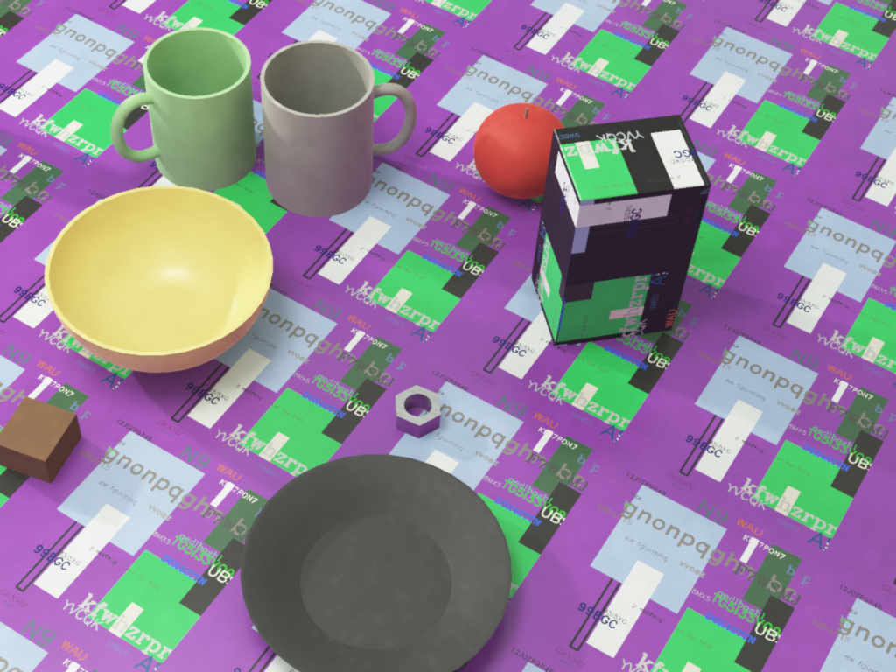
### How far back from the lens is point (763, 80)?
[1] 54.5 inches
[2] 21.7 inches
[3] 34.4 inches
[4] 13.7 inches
[1] 54.5 inches

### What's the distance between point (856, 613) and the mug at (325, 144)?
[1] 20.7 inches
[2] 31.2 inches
[1] 20.7 inches

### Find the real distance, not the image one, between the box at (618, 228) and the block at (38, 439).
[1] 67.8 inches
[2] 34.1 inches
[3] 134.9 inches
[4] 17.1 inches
[4] 17.1 inches

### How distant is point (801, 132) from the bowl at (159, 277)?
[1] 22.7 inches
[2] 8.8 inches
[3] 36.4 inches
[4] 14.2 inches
[1] 22.7 inches

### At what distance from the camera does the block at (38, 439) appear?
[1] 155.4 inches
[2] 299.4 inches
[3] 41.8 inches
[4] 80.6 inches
[3] 41.8 inches

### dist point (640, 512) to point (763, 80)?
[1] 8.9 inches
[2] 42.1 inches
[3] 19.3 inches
[3] 19.3 inches

